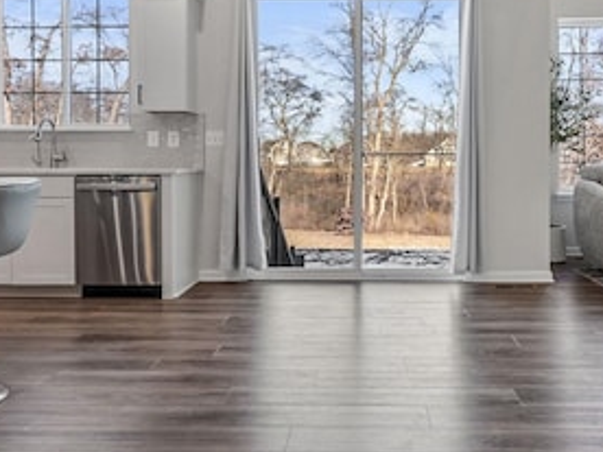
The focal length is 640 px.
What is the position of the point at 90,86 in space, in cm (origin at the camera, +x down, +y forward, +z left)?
(-117, 533, 172)

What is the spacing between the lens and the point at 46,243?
4.83 m

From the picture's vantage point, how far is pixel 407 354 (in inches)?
132

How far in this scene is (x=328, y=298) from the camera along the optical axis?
4687 mm

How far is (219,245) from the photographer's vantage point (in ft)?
17.5

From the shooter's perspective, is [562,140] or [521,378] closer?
[521,378]

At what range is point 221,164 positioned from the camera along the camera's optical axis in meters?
5.29

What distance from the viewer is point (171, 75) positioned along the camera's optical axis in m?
4.94

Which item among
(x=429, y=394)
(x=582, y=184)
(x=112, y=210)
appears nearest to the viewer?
(x=429, y=394)

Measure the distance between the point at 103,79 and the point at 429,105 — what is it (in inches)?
106

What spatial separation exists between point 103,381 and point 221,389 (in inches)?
22.4

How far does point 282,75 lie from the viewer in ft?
17.2

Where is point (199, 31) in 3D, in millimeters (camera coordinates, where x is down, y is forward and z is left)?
(-1596, 5155, 817)

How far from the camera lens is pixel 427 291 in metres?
4.80

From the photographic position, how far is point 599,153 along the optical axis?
630cm

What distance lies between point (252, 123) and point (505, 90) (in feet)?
6.74

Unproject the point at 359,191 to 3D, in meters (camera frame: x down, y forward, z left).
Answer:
(-0.30, 5.26, -0.49)

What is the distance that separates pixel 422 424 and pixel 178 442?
2.95 ft

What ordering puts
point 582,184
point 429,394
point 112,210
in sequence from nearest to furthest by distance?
point 429,394
point 112,210
point 582,184

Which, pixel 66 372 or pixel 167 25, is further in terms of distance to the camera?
pixel 167 25

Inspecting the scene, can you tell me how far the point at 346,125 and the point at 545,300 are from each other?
206 cm

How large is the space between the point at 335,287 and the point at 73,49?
290 centimetres

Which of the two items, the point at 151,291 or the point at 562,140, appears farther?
the point at 562,140
